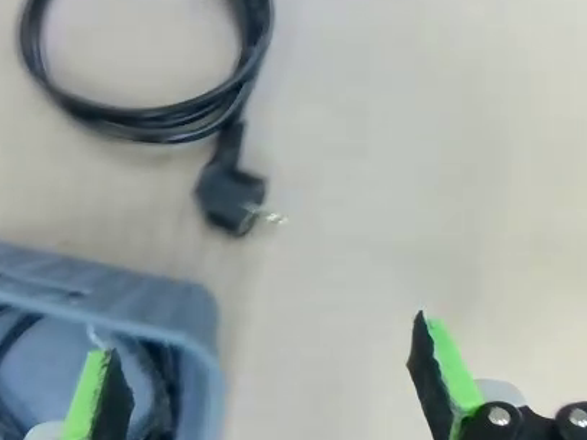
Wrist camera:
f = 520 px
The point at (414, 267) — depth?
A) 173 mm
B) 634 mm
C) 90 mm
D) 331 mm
D) 331 mm
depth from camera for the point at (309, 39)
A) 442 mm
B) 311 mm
B) 311 mm
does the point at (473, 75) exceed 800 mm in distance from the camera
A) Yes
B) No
B) No
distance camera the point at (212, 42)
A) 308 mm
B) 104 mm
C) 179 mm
A) 308 mm
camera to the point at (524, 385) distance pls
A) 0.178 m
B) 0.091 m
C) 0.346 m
C) 0.346 m
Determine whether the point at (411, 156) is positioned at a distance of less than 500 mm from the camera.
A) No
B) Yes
B) Yes
